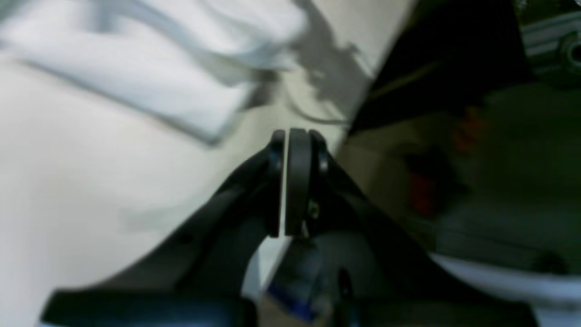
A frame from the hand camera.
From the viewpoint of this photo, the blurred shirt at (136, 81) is 0.158 metres away.
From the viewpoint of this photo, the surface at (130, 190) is 0.150 metres away.
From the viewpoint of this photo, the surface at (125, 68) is 0.155 metres away.
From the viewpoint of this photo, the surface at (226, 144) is 0.186 metres away.
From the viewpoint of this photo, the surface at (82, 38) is 0.144 metres away.
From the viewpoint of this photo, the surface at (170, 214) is 0.160 metres away.
